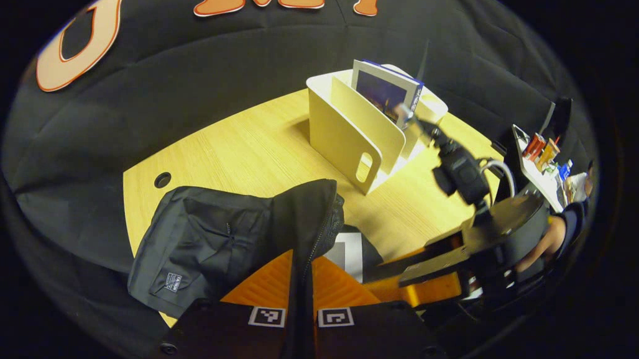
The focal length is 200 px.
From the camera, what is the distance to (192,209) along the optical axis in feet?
1.01

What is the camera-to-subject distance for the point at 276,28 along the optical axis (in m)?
0.39

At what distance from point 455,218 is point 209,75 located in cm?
75.7

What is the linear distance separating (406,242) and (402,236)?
1.8 centimetres

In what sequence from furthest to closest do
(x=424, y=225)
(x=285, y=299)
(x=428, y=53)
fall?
(x=428, y=53) > (x=424, y=225) > (x=285, y=299)

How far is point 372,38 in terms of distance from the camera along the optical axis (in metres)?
0.60

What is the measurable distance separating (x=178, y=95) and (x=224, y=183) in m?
0.31

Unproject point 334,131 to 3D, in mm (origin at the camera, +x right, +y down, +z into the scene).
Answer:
(33, -112, 397)

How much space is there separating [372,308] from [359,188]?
380 millimetres

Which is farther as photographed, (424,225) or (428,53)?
(428,53)

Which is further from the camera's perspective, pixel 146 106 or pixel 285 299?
pixel 146 106

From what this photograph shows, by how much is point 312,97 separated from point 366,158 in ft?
0.60

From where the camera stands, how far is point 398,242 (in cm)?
36.0

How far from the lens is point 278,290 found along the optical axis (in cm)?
8.7

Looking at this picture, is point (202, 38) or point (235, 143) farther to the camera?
point (235, 143)

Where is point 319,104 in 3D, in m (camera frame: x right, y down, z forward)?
(0.004, -0.174, 0.382)

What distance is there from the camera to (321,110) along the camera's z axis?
15.51 inches

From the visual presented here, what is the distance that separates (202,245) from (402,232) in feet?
1.25

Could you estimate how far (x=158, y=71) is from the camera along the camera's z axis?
293mm

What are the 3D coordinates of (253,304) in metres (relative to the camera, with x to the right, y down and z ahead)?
(-0.029, 0.067, 0.073)

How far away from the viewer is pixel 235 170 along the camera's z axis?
45.4 centimetres

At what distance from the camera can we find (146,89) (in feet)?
1.00

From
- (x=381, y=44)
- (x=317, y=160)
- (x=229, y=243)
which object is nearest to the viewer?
(x=229, y=243)
